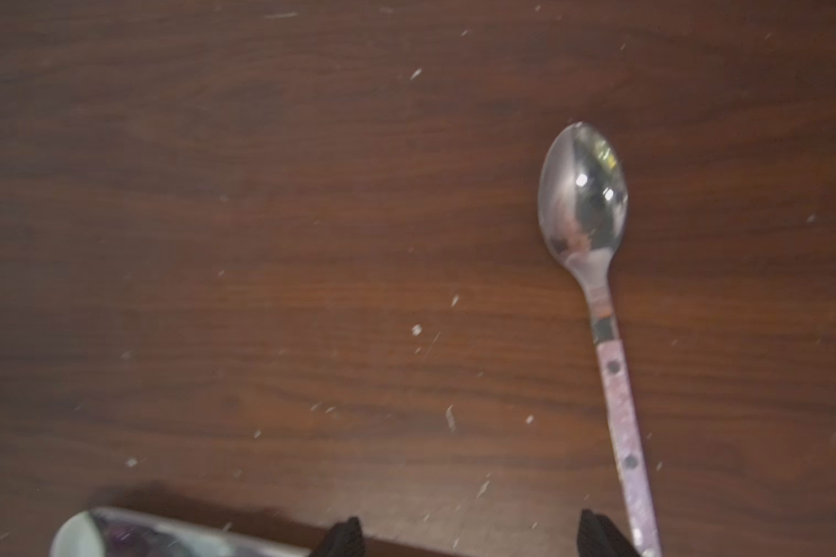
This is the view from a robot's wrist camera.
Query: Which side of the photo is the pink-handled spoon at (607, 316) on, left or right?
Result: Right
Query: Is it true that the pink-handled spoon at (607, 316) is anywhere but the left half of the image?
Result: Yes
